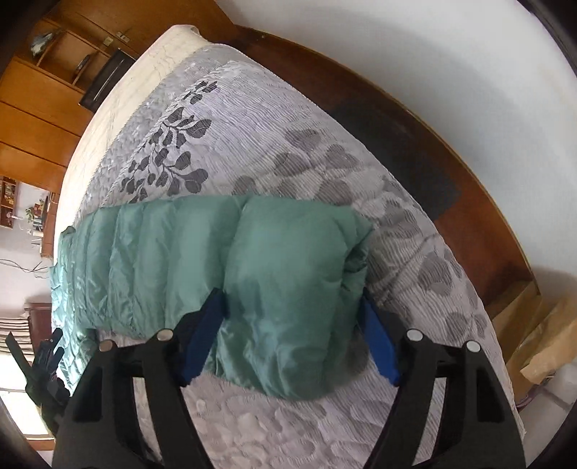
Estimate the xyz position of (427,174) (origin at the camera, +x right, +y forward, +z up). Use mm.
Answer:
(430, 553, 194)

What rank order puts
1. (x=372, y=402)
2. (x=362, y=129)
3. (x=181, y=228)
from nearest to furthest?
(x=372, y=402), (x=181, y=228), (x=362, y=129)

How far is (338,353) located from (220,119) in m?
0.20

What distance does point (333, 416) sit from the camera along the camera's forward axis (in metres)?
0.10

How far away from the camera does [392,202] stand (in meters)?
0.12

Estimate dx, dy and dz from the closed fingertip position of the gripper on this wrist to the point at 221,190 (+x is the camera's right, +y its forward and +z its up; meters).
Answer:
(-0.048, 0.025, 0.071)

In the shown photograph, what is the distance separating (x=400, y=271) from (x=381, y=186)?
0.170ft

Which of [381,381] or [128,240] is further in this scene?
[128,240]

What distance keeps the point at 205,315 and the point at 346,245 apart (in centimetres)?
7.1

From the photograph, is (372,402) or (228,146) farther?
(228,146)

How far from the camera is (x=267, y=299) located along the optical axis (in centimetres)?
10.1

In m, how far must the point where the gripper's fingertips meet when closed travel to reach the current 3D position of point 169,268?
0.08

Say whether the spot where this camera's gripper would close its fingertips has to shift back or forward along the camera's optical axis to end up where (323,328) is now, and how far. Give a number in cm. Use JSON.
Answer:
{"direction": "back", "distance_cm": 3.7}

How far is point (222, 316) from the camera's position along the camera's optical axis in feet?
0.36

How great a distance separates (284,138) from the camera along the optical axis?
0.485ft

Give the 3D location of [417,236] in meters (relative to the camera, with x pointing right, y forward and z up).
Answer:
(0.075, 0.110, 0.001)

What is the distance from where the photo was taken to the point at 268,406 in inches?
4.40

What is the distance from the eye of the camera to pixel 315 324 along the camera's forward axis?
92 millimetres

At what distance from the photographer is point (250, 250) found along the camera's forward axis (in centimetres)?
10.9

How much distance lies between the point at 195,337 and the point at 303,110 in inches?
6.54

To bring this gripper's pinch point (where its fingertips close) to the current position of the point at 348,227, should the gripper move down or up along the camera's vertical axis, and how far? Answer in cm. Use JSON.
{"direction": "up", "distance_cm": 4.1}

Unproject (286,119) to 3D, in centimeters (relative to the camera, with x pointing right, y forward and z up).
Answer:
(0.0, 15.3, 9.1)

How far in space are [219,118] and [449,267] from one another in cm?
21.0

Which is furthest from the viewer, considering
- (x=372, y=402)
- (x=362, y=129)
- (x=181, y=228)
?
(x=362, y=129)

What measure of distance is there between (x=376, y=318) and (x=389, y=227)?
54 mm

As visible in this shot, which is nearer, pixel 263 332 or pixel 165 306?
pixel 263 332

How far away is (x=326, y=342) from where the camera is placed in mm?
94
